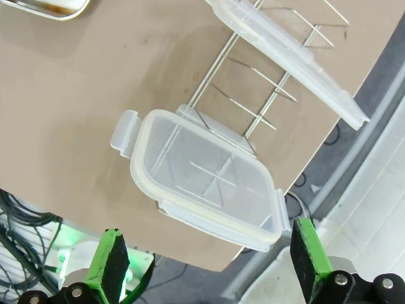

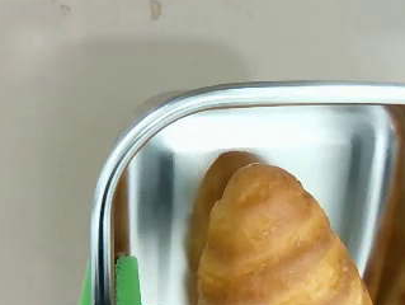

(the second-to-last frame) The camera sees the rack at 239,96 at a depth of 39.0 cm.
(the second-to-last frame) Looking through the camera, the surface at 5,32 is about 31.1 cm away.
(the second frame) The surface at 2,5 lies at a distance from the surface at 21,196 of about 12.1 cm.
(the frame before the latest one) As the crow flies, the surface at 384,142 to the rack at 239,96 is 145.7 cm.
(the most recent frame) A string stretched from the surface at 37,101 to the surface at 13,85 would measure 1.8 cm.
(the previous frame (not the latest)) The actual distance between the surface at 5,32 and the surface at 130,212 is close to 32.1 cm.
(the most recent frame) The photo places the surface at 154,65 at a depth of 27.6 cm.
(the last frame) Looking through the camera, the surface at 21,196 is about 27.8 cm away.
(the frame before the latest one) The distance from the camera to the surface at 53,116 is 36.3 cm.
